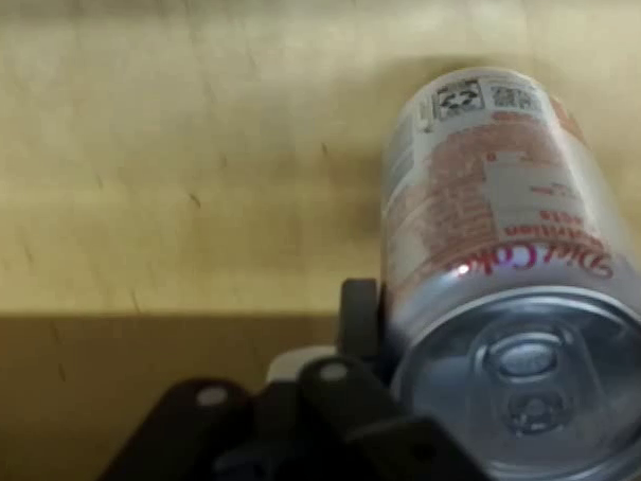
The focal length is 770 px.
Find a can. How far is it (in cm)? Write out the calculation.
Pixel: (501, 192)
Endpoints: (387, 355), (627, 230)
Span in the image = √((627 - 387)² + (355 - 230)²) = 271 px
Physical span ≈ 5.5 cm
Distance = focal length × physical span / span in the image = 770 × 5.5 / 271 = 15.6 cm
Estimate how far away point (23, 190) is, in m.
0.263
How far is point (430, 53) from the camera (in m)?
0.231
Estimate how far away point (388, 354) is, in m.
0.145
